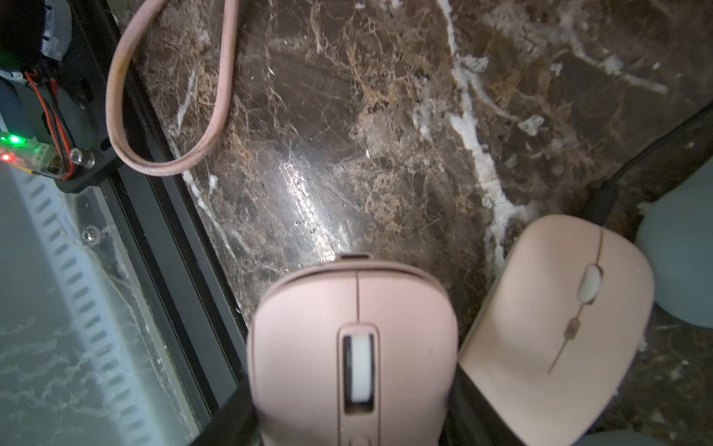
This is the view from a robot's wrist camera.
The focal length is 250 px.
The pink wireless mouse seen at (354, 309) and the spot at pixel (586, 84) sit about 143 millimeters from each other.
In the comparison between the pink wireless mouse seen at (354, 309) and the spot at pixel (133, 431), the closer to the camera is the pink wireless mouse seen at (354, 309).
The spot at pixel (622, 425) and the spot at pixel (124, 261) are 301 millimeters apart.
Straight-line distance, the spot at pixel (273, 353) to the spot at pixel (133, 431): 203 millimeters.
